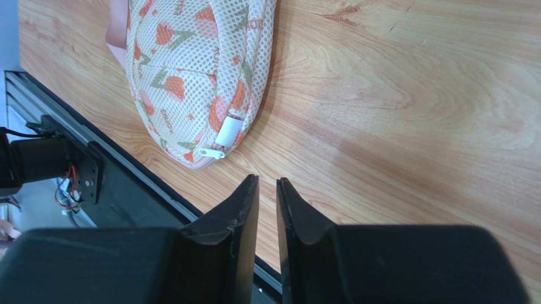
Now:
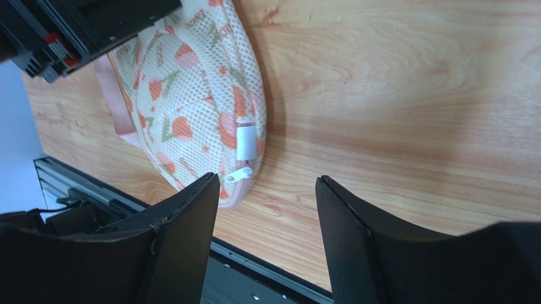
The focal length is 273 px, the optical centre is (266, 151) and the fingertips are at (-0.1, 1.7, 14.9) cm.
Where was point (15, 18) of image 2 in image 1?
out of view
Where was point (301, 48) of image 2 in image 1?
[369, 56]
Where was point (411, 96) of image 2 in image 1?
[469, 142]
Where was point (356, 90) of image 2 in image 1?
[414, 118]
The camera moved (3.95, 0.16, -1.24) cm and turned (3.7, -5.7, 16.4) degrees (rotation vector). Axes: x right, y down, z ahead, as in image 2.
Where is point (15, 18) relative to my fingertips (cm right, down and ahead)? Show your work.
Match in image 1: out of view, so can't triangulate
Depth by eye ~ 15.1 cm
Right of the camera = (x - centre x) * depth / focal length = (15 - 266) * 15.1 / 273 = -13.9 cm
Down from the camera = (y - centre y) * depth / focal length = (18 - 151) * 15.1 / 273 = -7.4 cm
From the fingertips = (right, down, depth) - fingertips = (-13.9, -7.4, 15.1) - (-0.1, 1.7, 14.9) = (-13.8, -9.1, 0.2) cm
If I closed now, would that point be between the fingertips? no
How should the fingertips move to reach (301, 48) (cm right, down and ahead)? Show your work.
Match in image 1: (369, 56)
Lens distortion: small
Corrected for the turn = (369, 56) rotated by (-3.7, 5.7, -16.4) degrees = (368, 43)
Parallax in x = 368 - 301 = 67 px
Pixels from centre = 368 - 266 = 102 px
Depth = (focal length * move right - pixels from centre * move ahead) / parallax = (273 * 3.95 - 102 * (-1.24)) / 67 = (1078.35 - (-126.48)) / 67 = 1204.83 / 67 = 18.0 cm
Right of the camera = (x - centre x) * depth / focal length = (301 - 266) * 18.0 / 273 = 2.3 cm
Down from the camera = (y - centre y) * depth / focal length = (48 - 151) * 18.0 / 273 = -6.8 cm
From the fingertips = (right, down, depth) - fingertips = (2.3, -6.8, 18.0) - (-0.1, 1.7, 14.9) = (2.4, -8.5, 3.1) cm
If I closed now, would that point be between the fingertips? no
